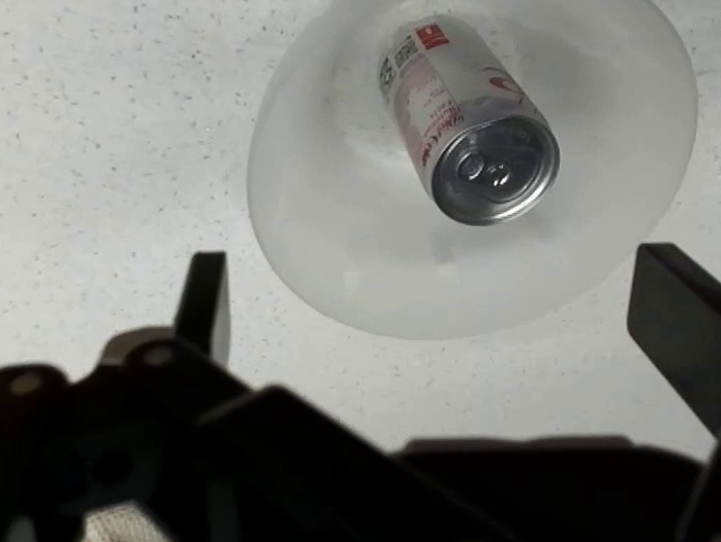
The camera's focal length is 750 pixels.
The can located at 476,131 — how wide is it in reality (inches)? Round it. My estimate is 2 inches.
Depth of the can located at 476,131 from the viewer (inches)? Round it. Its depth is about 12 inches.
